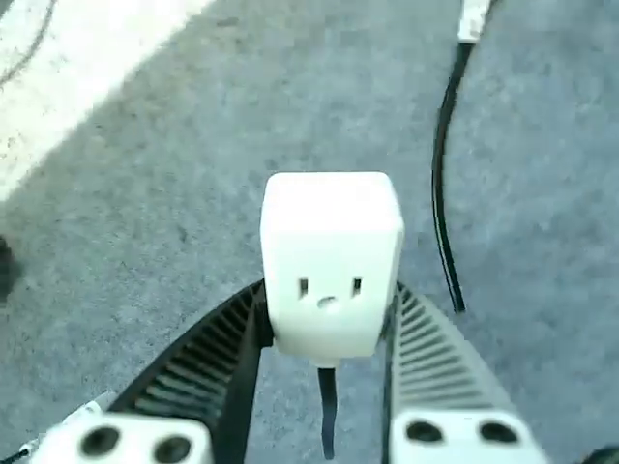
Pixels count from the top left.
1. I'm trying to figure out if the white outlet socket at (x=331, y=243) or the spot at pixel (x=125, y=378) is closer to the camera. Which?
The white outlet socket at (x=331, y=243)
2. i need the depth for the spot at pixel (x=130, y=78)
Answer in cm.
23.0 cm
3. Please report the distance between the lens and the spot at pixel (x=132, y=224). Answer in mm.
252 mm
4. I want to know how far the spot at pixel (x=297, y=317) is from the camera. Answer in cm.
11.6 cm
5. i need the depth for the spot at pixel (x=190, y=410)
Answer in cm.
8.3 cm
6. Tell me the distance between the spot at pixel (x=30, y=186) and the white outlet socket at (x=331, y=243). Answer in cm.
23.5 cm
